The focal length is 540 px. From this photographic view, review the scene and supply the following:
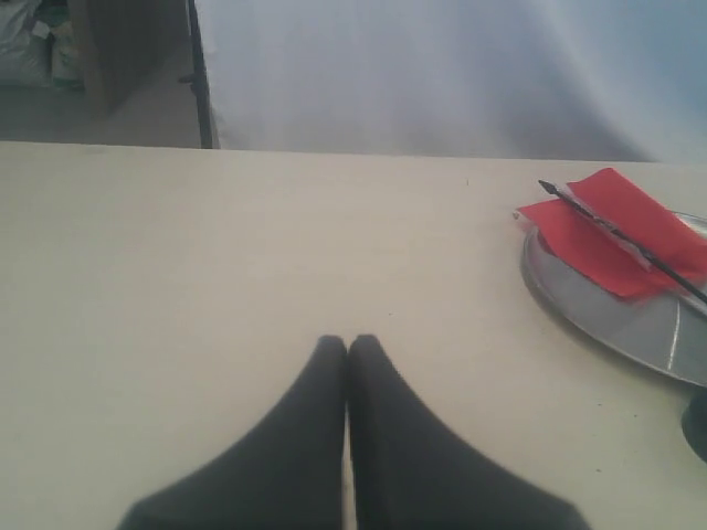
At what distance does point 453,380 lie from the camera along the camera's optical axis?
35.8 centimetres

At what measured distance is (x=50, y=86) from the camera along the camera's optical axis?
1.752 meters

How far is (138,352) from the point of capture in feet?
1.184

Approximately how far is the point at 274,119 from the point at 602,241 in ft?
1.912

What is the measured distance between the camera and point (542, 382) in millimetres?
364

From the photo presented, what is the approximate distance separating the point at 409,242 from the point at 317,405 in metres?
0.419

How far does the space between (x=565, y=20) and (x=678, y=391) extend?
2.138ft

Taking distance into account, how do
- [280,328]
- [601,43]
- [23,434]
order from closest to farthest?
[23,434] → [280,328] → [601,43]

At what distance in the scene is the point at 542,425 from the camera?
1.094 feet

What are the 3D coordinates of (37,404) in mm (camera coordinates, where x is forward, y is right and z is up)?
(320, -183, -95)

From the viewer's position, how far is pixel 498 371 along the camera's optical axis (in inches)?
14.53

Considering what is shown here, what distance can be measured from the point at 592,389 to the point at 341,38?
2.157 feet

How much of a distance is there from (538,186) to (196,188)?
1.228 feet

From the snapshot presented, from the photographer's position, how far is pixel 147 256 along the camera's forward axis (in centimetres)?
45.3

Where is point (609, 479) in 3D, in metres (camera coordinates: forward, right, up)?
(0.306, 0.143, -0.133)

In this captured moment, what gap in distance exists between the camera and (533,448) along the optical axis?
319 millimetres

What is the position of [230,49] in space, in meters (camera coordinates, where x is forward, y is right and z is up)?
(0.863, -0.192, 0.303)

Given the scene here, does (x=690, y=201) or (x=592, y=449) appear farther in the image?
(x=690, y=201)

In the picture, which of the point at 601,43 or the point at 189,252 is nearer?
the point at 189,252

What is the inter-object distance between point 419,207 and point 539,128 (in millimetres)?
477

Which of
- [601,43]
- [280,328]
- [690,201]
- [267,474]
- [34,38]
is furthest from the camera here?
[34,38]

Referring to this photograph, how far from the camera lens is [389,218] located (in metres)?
0.534

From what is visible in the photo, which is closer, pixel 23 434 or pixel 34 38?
pixel 23 434
